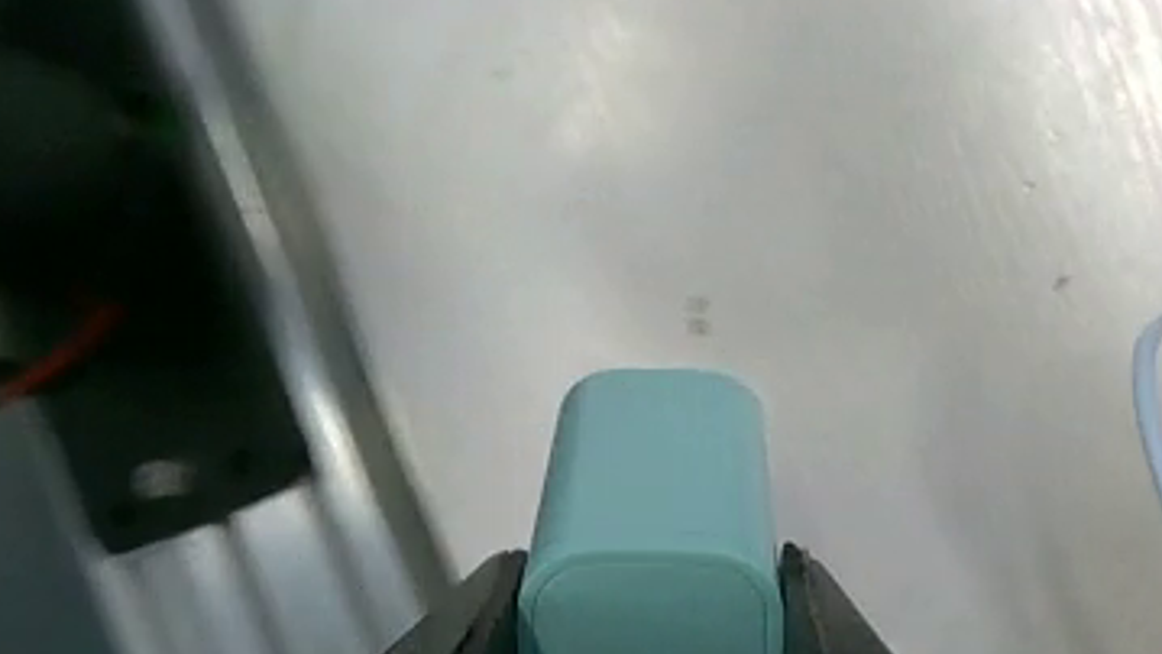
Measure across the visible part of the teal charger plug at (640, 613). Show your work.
Real size ≈ 2.6 cm
Edge pixels: (519, 613), (781, 613)
Size in the image = 781 - 519 = 262 px
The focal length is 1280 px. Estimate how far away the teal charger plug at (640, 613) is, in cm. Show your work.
Distance from the camera = focal length * real size / size in the image = 1280 * 2.6 / 262 = 12.7 cm
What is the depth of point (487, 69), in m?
0.315
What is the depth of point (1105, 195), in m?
0.281
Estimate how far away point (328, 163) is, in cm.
32.8
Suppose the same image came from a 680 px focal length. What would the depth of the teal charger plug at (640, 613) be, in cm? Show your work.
Distance from the camera = focal length * real size / size in the image = 680 * 2.6 / 262 = 6.7 cm
